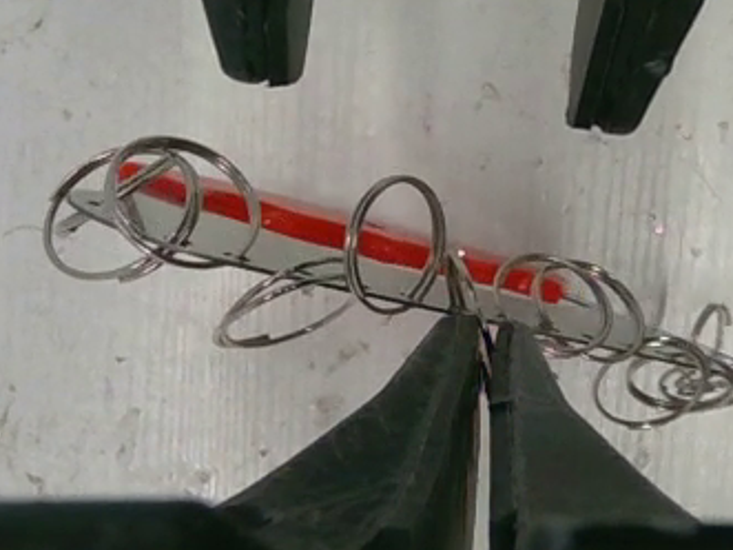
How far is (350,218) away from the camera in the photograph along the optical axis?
0.26 metres

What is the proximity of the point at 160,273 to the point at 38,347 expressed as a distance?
0.04m

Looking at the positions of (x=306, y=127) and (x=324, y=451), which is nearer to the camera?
(x=324, y=451)

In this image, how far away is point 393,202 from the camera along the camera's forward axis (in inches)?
10.21

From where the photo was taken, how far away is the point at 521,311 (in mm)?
255

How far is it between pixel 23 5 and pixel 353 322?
117 mm

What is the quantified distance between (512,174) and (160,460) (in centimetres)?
12.0

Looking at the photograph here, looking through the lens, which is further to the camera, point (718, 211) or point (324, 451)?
point (718, 211)

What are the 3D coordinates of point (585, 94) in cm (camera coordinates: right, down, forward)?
(2.6, -2.1, 10.9)

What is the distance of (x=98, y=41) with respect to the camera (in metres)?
0.26

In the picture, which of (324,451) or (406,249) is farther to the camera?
(406,249)

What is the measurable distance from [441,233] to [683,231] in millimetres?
67

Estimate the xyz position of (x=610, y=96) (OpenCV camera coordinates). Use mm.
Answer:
(29, -21, 109)

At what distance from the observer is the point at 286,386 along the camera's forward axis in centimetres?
26.4

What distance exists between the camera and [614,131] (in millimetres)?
115

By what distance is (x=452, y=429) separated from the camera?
10.3cm

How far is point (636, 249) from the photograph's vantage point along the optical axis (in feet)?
0.85

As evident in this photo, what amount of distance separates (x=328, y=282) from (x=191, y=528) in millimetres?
219

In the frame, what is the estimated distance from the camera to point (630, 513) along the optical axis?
7.5 centimetres

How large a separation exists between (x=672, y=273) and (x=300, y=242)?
4.02 inches

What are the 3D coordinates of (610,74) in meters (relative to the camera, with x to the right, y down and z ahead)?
(0.028, -0.023, 0.106)
